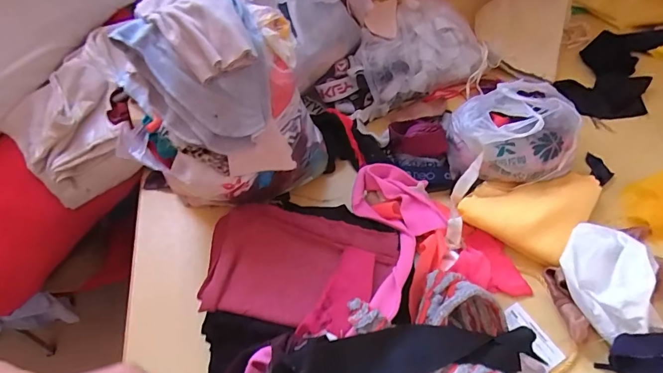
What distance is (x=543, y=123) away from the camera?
597 mm

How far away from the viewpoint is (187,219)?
28.72 inches

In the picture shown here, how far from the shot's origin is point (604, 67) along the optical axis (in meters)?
0.86

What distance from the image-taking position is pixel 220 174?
0.54 metres

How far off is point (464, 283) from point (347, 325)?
0.17 m

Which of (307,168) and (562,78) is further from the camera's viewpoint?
(562,78)

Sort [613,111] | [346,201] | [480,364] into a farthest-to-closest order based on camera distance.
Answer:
[613,111]
[346,201]
[480,364]

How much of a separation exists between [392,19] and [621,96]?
54.4cm

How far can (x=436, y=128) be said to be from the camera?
27.85 inches

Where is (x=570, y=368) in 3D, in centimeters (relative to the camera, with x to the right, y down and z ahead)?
(32.8, 25.0, 54.0)

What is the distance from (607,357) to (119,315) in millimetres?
1098

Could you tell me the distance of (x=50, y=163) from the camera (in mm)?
704

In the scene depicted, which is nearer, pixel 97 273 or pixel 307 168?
pixel 307 168

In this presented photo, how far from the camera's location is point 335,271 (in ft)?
1.83

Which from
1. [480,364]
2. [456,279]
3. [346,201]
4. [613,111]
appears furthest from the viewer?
[613,111]

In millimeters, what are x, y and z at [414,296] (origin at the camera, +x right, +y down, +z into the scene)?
(116, 153, 548)

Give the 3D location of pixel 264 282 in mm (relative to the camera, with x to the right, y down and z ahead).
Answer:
(-93, 133, 545)

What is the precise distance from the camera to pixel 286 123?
22.55 inches

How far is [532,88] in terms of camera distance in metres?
0.67

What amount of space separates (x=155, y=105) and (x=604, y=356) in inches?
27.25

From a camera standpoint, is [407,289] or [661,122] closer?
[407,289]

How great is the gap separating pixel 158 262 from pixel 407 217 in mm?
425

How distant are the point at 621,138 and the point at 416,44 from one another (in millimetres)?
448
